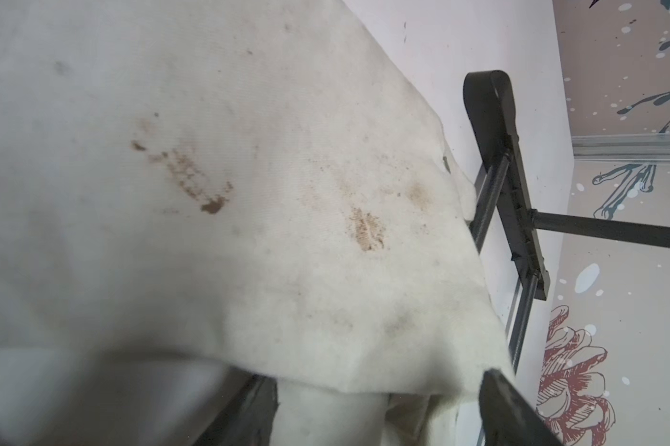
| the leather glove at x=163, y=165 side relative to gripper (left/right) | Left |
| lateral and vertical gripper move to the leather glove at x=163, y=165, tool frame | Left by 2.3 inches; up by 2.3 inches |
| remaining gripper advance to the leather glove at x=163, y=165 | 0.7 inches |
